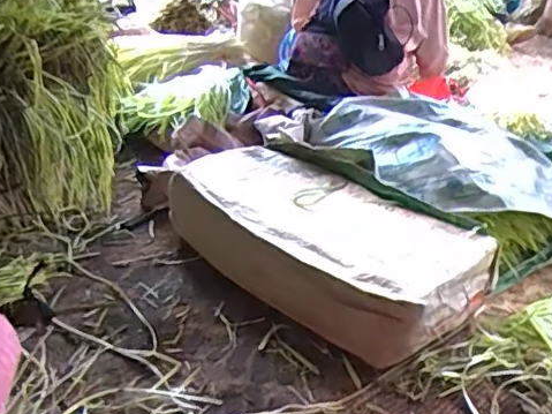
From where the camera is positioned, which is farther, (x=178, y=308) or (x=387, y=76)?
(x=387, y=76)

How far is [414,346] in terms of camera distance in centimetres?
112.2

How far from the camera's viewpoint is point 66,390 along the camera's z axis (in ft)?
3.566

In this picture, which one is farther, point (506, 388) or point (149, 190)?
point (149, 190)

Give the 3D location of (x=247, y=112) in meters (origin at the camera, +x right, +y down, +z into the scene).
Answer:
(-0.090, -0.294, 2.018)

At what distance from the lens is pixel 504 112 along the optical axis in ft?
6.565

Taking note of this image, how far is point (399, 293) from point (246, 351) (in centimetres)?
30.2

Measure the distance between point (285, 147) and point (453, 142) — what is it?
17.20 inches

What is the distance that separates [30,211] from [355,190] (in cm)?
74.8

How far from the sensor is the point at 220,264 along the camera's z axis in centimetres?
139.1

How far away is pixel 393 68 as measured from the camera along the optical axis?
1.979m

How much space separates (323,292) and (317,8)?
44.69 inches

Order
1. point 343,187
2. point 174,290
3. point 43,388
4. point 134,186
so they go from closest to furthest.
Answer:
point 43,388 → point 174,290 → point 343,187 → point 134,186

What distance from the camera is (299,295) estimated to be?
123.6cm

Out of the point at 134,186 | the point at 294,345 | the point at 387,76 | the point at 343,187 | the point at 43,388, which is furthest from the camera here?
the point at 387,76

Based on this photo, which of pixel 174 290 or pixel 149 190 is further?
pixel 149 190

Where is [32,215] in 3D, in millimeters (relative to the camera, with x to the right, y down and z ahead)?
(-559, 19, 1499)

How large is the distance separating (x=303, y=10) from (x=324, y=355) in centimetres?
124.6

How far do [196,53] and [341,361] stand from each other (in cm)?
147.7

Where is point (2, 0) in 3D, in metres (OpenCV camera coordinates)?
(-0.544, -0.411, 1.297)

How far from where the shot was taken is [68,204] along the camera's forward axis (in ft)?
5.333

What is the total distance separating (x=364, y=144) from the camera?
5.505ft

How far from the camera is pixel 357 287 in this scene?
1145 mm
